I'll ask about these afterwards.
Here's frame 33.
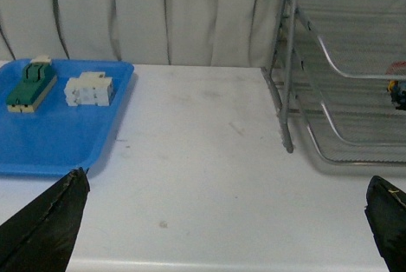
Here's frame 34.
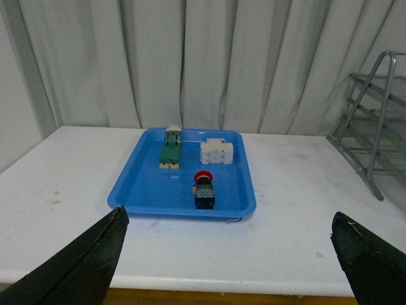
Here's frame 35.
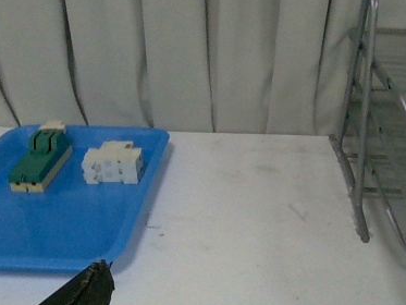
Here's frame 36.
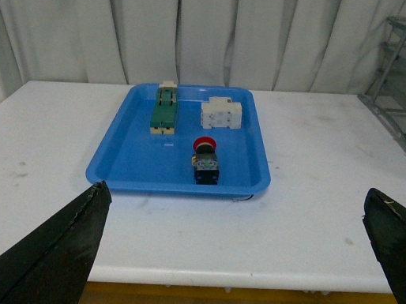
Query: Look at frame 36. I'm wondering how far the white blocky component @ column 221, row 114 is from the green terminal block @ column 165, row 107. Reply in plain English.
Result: From the green terminal block @ column 165, row 107 to the white blocky component @ column 221, row 114 it is 10.8 centimeters.
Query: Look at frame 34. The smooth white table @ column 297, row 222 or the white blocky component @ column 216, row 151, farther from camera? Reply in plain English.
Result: Between the smooth white table @ column 297, row 222 and the white blocky component @ column 216, row 151, the more distant from the lens is the white blocky component.
